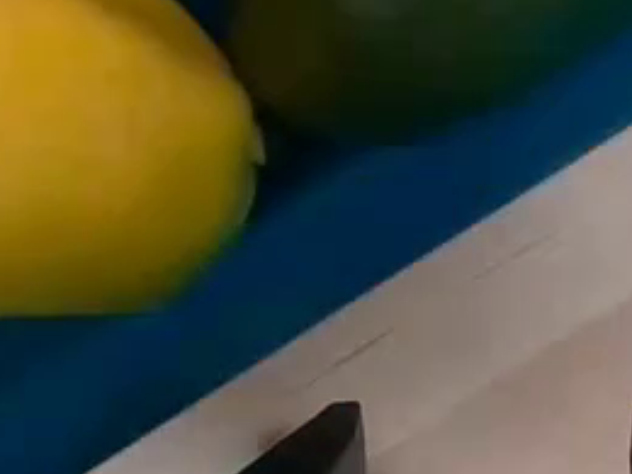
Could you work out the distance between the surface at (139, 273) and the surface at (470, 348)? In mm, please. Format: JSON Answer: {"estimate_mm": 66}
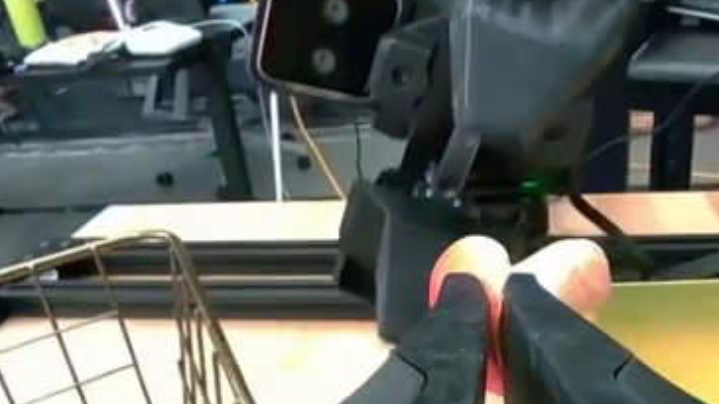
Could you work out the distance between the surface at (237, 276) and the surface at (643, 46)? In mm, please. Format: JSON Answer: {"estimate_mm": 512}
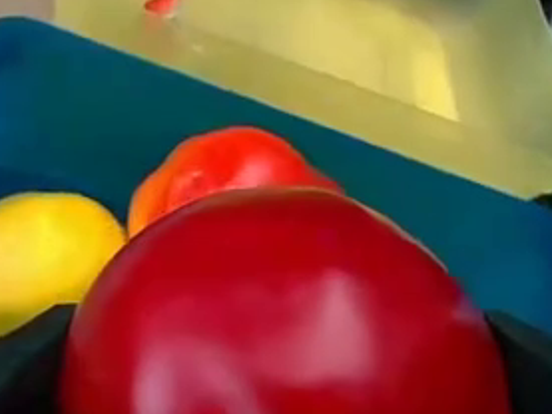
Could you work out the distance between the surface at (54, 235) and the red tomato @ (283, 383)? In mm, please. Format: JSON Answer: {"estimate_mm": 125}
